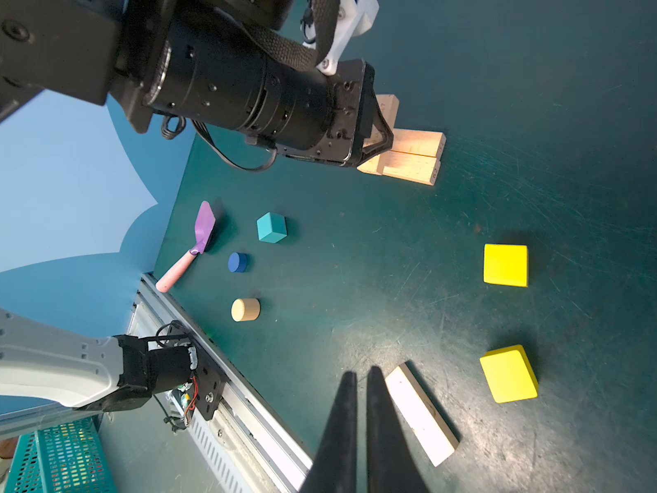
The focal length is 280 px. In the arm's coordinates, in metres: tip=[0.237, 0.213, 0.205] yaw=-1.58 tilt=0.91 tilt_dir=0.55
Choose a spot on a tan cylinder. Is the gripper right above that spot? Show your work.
Tan cylinder: at (246, 305)
Spot straight below the gripper: (472, 335)
Offset right in the picture ≈ -0.301 m
Offset up in the picture ≈ 0.027 m
Picture right, in the arm's axes = (cos(yaw), sin(yaw)) = (cos(-1.58), sin(-1.58)) = (-0.009, -1.000)
Picture up, in the arm's axes = (-sin(yaw), cos(yaw)) = (1.000, -0.009)
Move = offset right * picture right + offset up * picture up = -0.301 * (-0.009, -1.000) + 0.027 * (1.000, -0.009) = (0.030, 0.301) m
Target = tip + move = (0.237, 0.213) + (0.030, 0.301) = (0.267, 0.514) m
Length of the move = sqrt(0.030^2 + 0.301^2) = 0.302 m
Lined up (within 0.02 m)? 0.302 >= 0.02, so no
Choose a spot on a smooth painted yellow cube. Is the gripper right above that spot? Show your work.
Smooth painted yellow cube: at (512, 381)
Spot straight below the gripper: (472, 335)
Offset right in the picture ≈ 0.031 m
Offset up in the picture ≈ -0.026 m
Picture right, in the arm's axes = (cos(yaw), sin(yaw)) = (cos(-1.58), sin(-1.58)) = (-0.009, -1.000)
Picture up, in the arm's axes = (-sin(yaw), cos(yaw)) = (1.000, -0.009)
Move = offset right * picture right + offset up * picture up = 0.031 * (-0.009, -1.000) + (-0.026) * (1.000, -0.009) = (-0.026, -0.031) m
Target = tip + move = (0.237, 0.213) + (-0.026, -0.031) = (0.211, 0.182) m
Length of the move = sqrt((-0.026)^2 + (-0.031)^2) = 0.040 m
Lined up (within 0.02 m)? 0.040 >= 0.02, so no
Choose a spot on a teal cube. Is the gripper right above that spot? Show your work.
Teal cube: at (271, 224)
Spot straight below the gripper: (472, 335)
Offset right in the picture ≈ -0.249 m
Offset up in the picture ≈ 0.131 m
Picture right, in the arm's axes = (cos(yaw), sin(yaw)) = (cos(-1.58), sin(-1.58)) = (-0.009, -1.000)
Picture up, in the arm's axes = (-sin(yaw), cos(yaw)) = (1.000, -0.009)
Move = offset right * picture right + offset up * picture up = -0.249 * (-0.009, -1.000) + 0.131 * (1.000, -0.009) = (0.133, 0.248) m
Target = tip + move = (0.237, 0.213) + (0.133, 0.248) = (0.370, 0.461) m
Length of the move = sqrt(0.133^2 + 0.248^2) = 0.281 m
Lined up (within 0.02 m)? 0.281 >= 0.02, so no
